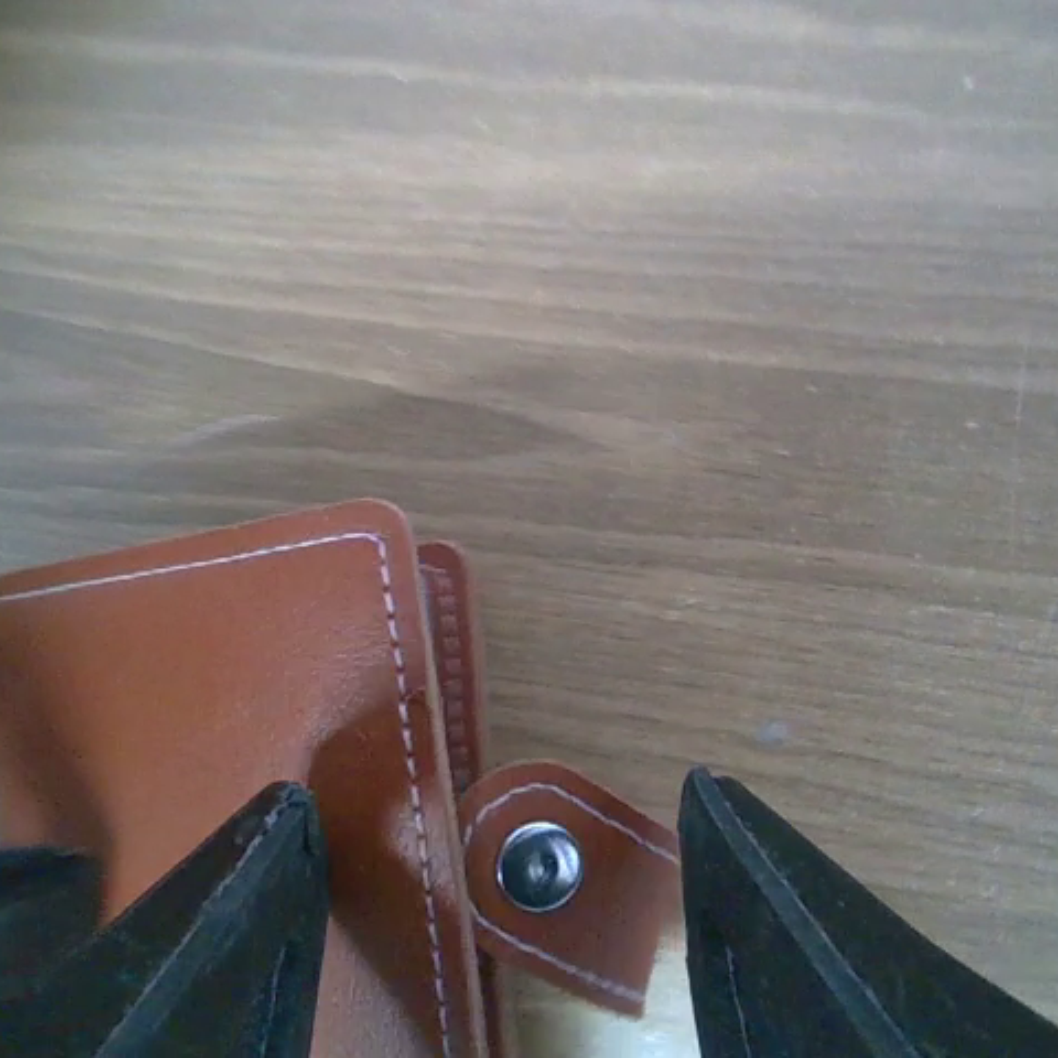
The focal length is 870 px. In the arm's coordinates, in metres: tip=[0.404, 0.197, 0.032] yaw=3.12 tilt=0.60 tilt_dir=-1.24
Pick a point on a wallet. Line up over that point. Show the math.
Wallet: at (170, 677)
Going straight down, the gripper lands at: (504, 828)
Gap right in the picture: about -0.041 m
Gap up in the picture: about 0.016 m
Picture right, in the arm's axes = (cos(yaw), sin(yaw)) = (cos(3.12), sin(3.12)) = (-1.000, 0.022)
Picture up, in the arm's axes = (-sin(yaw), cos(yaw)) = (-0.022, -1.000)
Move = gap right * picture right + gap up * picture up = -0.041 * (-1.000, 0.022) + 0.016 * (-0.022, -1.000) = (0.041, -0.017) m
Target = tip + move = (0.404, 0.197) + (0.041, -0.017) = (0.445, 0.180) m
Distance to move = sqrt(0.041^2 + (-0.017)^2) = 0.044 m
Lined up before the move (within 0.02 m)? 0.044 >= 0.02, so no
